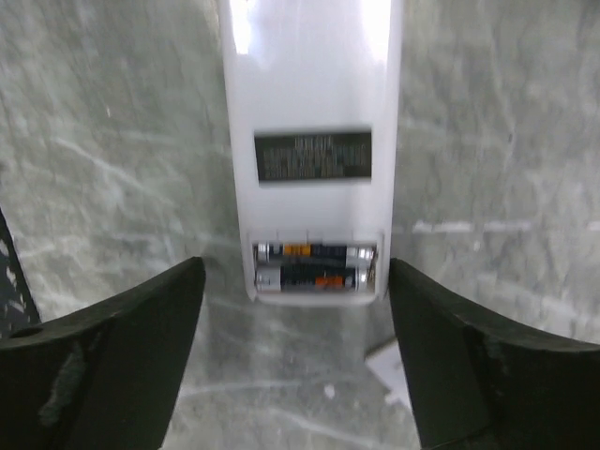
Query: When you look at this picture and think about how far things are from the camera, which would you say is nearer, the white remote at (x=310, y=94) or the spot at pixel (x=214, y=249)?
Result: It's the white remote at (x=310, y=94).
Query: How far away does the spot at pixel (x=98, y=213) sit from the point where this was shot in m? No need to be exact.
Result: Depth: 0.15 meters.
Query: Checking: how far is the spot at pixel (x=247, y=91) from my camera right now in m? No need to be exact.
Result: The spot at pixel (x=247, y=91) sits about 0.11 meters away.
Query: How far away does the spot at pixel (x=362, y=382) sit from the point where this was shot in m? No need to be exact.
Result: Maybe 0.17 meters.
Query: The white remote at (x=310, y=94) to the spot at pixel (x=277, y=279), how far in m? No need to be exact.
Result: My estimate is 0.07 meters.
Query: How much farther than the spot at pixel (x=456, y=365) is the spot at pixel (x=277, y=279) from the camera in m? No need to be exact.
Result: Looks like 0.06 meters.
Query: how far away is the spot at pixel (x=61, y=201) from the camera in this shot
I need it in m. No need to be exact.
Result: Depth: 0.15 meters.
